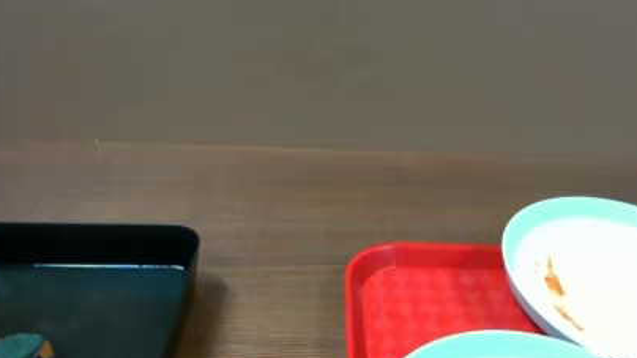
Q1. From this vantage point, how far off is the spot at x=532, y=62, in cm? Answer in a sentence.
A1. Along the camera's viewing axis, the spot at x=532, y=62 is 57.1 centimetres out.

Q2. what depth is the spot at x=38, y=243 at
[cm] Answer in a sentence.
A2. The spot at x=38, y=243 has a depth from the camera of 38.3 centimetres.

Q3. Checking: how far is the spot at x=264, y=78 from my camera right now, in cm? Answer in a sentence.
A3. The spot at x=264, y=78 lies at roughly 59.0 centimetres from the camera.

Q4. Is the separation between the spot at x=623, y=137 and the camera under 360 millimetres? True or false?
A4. false

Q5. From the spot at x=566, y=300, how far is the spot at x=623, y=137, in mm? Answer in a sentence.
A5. The distance separating the spot at x=566, y=300 and the spot at x=623, y=137 is roughly 342 millimetres.

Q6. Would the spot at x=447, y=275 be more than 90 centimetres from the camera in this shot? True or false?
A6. false

